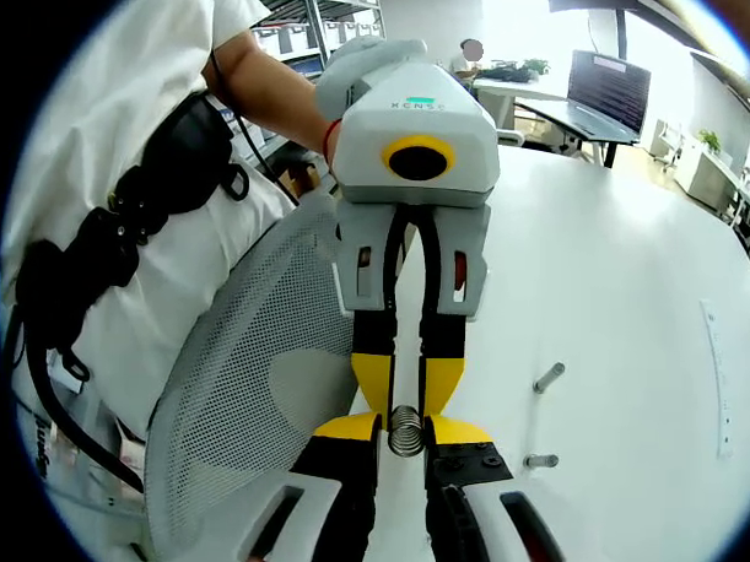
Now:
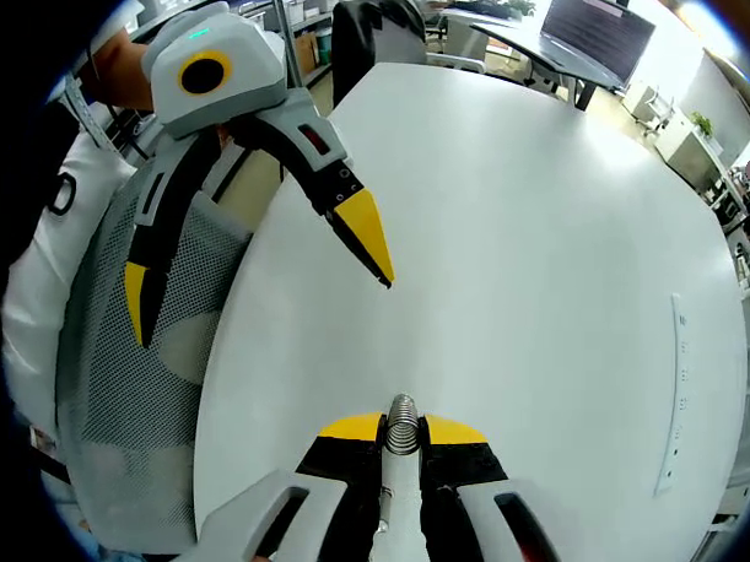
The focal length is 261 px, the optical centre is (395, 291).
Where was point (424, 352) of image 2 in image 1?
[538, 349]
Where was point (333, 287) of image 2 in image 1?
hidden
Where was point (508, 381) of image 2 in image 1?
[593, 364]
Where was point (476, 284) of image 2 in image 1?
[561, 303]
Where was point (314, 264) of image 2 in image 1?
hidden
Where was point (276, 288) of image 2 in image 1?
hidden
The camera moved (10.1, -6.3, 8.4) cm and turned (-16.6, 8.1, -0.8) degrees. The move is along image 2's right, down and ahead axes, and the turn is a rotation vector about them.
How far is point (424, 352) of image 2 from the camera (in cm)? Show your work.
Same point in image 1: (538, 349)
Lens distortion: too large to triangulate
Depth ≈ 20.8 cm
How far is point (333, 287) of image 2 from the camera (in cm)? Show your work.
Same point in image 1: hidden, so can't triangulate
Depth ≈ 22.7 cm
